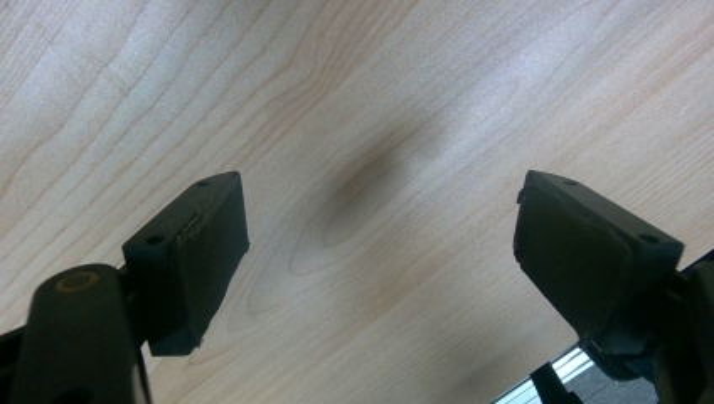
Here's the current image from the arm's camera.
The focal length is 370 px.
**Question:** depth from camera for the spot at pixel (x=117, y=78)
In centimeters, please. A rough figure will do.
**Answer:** The camera is 14cm from the spot at pixel (x=117, y=78).

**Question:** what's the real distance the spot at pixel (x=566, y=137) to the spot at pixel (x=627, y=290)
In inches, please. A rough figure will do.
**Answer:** I'd say 4in.

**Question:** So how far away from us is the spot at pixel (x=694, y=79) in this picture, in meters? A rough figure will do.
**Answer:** I'd estimate 0.15m.

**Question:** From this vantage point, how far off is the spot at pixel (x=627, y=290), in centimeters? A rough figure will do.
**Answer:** It's 7cm away.

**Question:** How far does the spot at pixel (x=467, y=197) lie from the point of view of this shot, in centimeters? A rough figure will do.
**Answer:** The spot at pixel (x=467, y=197) sits about 16cm away.

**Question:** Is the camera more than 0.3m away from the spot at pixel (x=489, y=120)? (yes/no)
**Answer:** no

